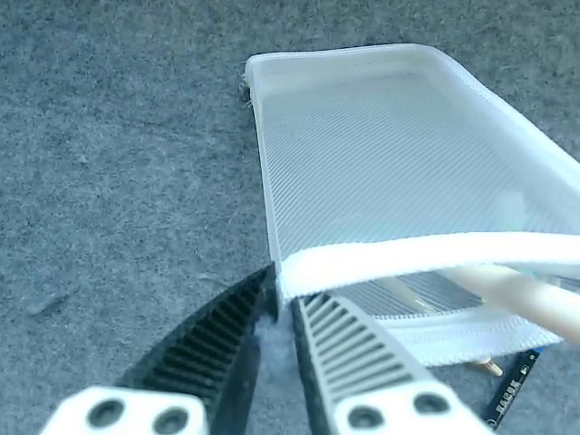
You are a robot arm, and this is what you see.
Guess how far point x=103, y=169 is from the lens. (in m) 0.286
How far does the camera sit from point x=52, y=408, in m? 0.291
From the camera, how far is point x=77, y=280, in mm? 288
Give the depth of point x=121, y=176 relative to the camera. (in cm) 28.6
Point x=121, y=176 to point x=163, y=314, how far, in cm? 10.1
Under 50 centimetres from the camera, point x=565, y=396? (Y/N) Y
